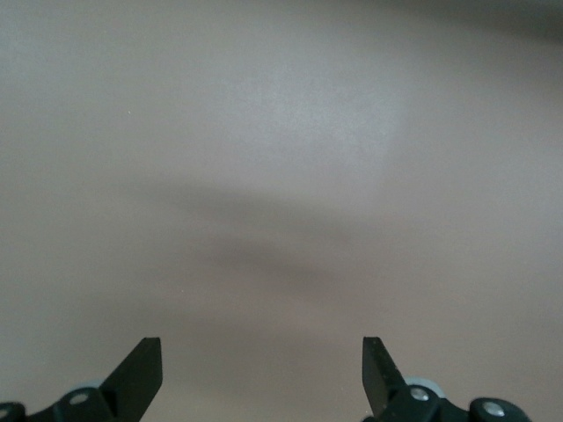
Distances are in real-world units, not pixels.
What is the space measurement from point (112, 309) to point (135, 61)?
1.280 feet

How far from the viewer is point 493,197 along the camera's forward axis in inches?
20.21

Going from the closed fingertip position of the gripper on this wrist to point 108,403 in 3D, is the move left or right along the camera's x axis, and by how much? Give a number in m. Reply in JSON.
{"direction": "left", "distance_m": 0.047}

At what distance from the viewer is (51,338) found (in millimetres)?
566

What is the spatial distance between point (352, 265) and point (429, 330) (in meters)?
0.170

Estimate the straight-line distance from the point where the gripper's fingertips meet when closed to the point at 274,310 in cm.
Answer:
39.7

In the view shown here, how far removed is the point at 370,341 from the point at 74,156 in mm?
534

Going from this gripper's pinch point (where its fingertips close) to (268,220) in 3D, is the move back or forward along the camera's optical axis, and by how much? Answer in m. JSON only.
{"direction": "forward", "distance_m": 0.361}

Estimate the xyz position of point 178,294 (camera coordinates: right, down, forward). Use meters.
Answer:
(-0.171, 0.129, 0.548)

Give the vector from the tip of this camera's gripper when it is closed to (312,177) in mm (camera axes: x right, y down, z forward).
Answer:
(53, -119, 349)

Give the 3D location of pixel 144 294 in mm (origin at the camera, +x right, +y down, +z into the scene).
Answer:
(-226, 130, 549)

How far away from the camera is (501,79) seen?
0.484 meters

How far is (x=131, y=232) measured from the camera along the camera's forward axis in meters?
0.533

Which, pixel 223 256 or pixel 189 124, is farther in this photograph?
pixel 223 256

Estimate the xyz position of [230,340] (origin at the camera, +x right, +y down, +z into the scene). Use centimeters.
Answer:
(-8.8, 20.7, 56.0)

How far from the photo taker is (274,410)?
581mm

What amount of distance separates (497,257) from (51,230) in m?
0.703

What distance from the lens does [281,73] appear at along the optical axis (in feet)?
1.605

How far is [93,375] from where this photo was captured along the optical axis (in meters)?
0.577

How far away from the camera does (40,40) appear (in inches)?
19.17

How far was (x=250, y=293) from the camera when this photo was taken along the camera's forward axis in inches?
21.47

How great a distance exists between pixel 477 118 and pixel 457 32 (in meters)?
0.123

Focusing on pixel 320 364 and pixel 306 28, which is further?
pixel 320 364

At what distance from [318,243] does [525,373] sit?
16.22 inches

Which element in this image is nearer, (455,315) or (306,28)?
(306,28)
